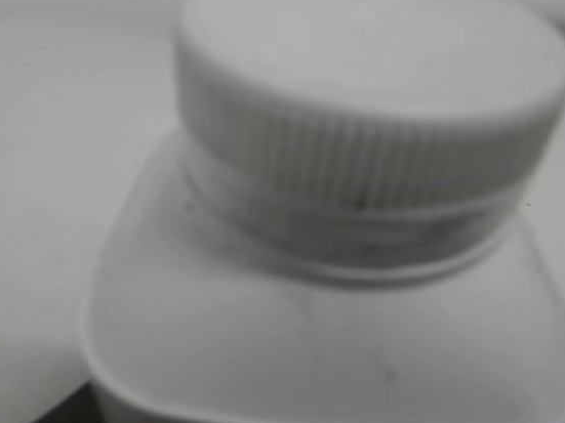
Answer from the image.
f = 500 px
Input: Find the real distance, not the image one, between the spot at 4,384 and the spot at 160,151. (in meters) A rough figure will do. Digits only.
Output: 0.11
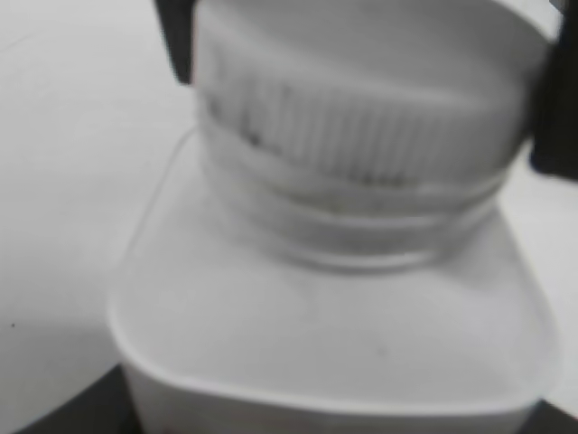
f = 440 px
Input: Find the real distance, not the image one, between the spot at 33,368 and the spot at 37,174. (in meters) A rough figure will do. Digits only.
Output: 0.10
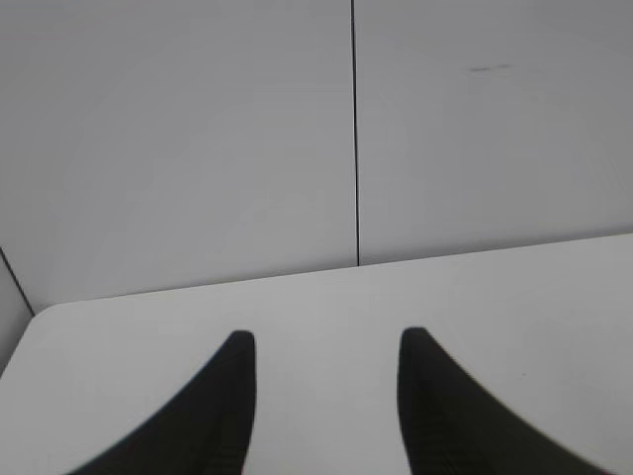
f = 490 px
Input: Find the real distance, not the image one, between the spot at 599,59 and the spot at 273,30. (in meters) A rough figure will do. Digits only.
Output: 0.34
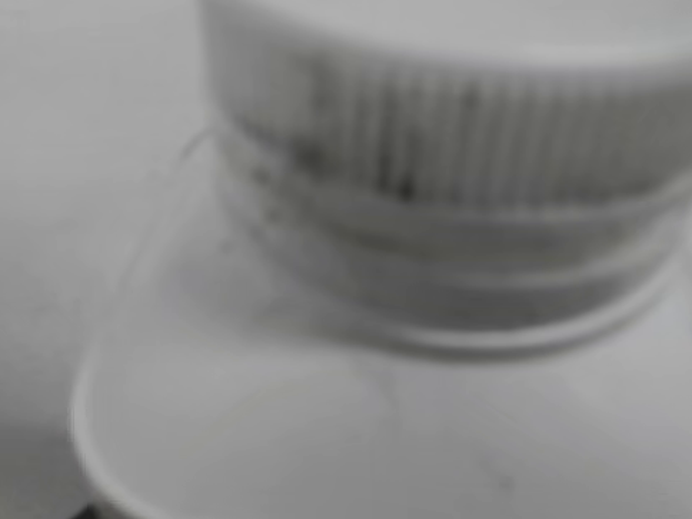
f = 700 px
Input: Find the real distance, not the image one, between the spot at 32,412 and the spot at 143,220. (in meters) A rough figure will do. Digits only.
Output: 0.06
